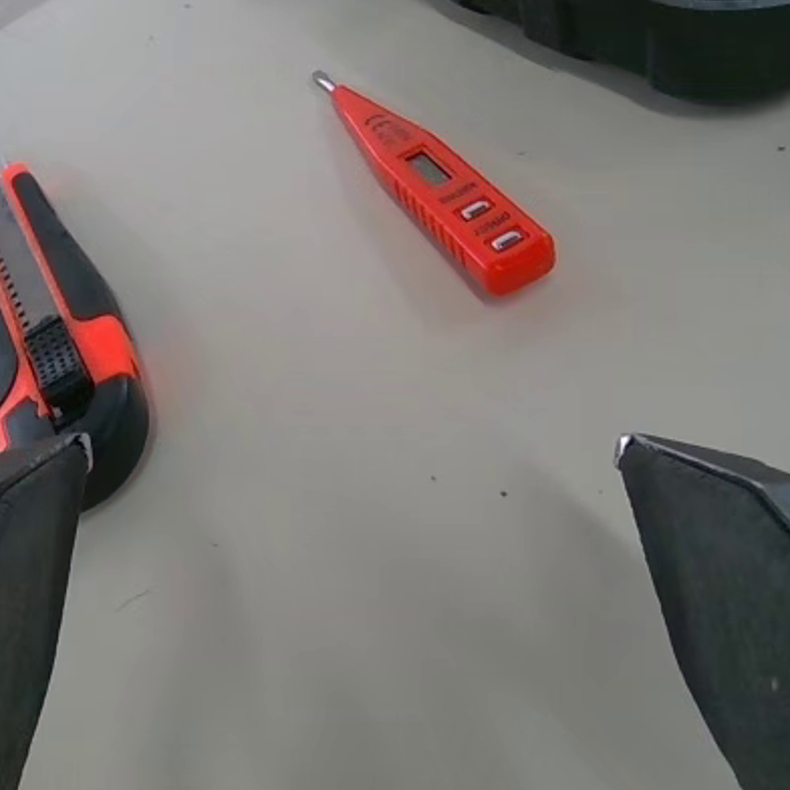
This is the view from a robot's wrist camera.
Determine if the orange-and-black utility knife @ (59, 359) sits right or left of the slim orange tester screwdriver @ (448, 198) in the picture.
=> left
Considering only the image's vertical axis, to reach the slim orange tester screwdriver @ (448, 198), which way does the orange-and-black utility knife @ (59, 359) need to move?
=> up
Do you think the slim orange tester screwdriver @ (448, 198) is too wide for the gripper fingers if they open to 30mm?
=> no
